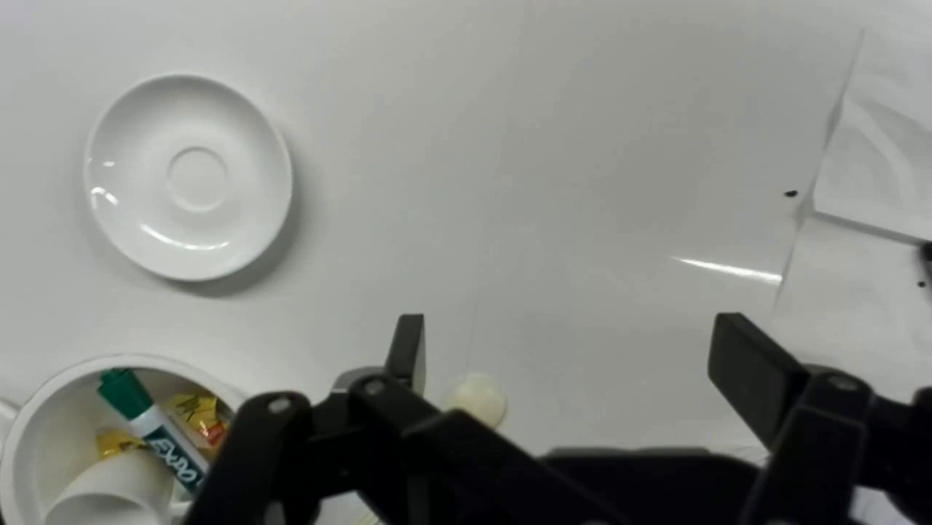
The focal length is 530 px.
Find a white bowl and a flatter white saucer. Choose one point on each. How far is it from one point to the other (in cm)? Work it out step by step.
White bowl: at (54, 431), depth ≈ 30.6 cm
Flatter white saucer: at (194, 179), depth ≈ 33.6 cm
Gap across the image ≈ 16.2 cm
Depth gap = 33.6 − 30.6 = 3.0 cm
Total distance = √(gap across the image² + depth gap²) = √(16.2² + 3.0²) = 16.5 cm
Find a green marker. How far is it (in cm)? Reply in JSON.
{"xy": [162, 433], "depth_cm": 31.5}
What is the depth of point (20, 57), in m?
0.328
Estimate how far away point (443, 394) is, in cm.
35.7
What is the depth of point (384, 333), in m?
0.352
